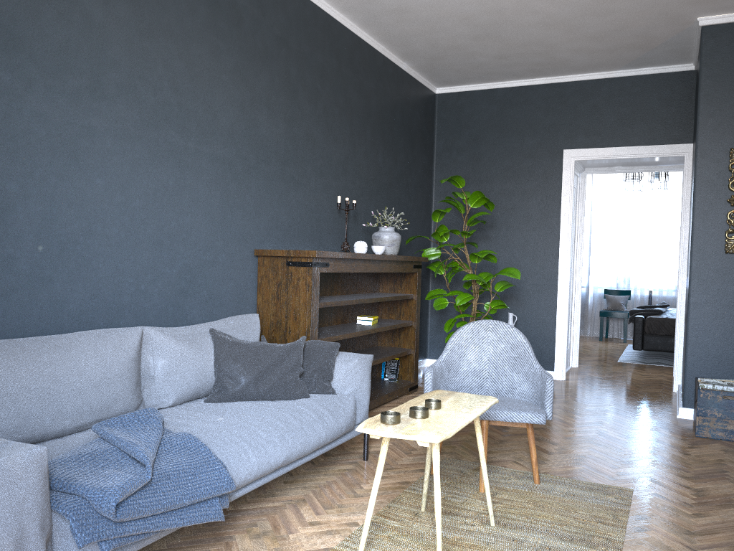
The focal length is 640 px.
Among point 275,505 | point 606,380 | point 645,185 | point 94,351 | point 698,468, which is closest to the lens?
point 94,351

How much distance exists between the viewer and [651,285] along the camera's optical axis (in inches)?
413

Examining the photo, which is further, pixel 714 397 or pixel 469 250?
pixel 469 250

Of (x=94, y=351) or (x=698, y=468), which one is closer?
(x=94, y=351)

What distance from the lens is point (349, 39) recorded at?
5039 millimetres

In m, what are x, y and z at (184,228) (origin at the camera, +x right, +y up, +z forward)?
(-0.99, 0.31, 3.45)

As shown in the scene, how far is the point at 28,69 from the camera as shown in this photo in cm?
259

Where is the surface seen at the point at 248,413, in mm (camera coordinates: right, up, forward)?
(-535, -577, 2867)

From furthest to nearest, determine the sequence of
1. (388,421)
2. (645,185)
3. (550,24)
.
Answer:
(645,185) → (550,24) → (388,421)

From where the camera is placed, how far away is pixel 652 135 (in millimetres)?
5939

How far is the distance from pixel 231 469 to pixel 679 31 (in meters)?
4.79

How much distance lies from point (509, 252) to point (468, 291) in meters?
0.60

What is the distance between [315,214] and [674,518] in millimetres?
2983

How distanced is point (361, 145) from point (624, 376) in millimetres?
3728

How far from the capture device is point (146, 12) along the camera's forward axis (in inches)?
123

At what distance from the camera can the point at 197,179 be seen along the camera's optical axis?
352 centimetres

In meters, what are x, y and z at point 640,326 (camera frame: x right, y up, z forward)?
(3.27, -0.48, 7.61)

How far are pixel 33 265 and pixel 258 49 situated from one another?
2.05 metres

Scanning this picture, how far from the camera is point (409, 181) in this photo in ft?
20.6

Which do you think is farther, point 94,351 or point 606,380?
point 606,380

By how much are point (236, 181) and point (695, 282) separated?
136 inches

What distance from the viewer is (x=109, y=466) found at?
2.03 metres

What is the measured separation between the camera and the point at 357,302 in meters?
4.49
